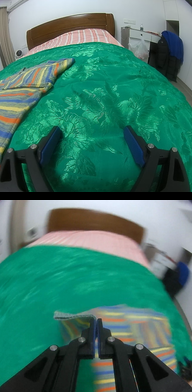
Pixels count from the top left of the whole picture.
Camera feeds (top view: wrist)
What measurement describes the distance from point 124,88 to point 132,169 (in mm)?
137

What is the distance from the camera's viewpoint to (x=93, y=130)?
0.116 m

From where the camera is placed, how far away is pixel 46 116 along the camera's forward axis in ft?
0.441

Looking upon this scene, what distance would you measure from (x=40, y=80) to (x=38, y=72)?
2.80 inches

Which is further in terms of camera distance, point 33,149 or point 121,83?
point 121,83

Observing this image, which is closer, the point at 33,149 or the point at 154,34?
the point at 33,149

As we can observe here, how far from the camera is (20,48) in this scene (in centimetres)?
156.8

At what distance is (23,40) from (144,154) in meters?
2.719

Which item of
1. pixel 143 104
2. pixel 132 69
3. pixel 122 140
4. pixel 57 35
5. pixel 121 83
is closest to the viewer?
pixel 122 140

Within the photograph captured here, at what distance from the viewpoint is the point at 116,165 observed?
8.1cm

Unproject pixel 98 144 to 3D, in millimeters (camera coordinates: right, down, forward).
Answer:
(4, 59, 102)

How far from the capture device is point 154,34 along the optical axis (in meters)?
1.178

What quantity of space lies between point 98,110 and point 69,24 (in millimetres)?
1944

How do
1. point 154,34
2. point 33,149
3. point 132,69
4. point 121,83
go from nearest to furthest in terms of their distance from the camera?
point 33,149 < point 121,83 < point 132,69 < point 154,34

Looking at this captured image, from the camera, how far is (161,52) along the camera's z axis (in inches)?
48.93

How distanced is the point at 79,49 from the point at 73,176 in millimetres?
624

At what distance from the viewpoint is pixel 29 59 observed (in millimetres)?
616

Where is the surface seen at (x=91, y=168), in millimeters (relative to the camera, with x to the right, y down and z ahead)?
(-4, 79, 79)

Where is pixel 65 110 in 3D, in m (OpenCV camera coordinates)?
(-0.048, 0.023, 0.144)

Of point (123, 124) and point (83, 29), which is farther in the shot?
point (83, 29)

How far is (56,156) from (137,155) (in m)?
0.092

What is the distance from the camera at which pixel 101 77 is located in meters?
0.213

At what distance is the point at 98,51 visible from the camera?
414mm
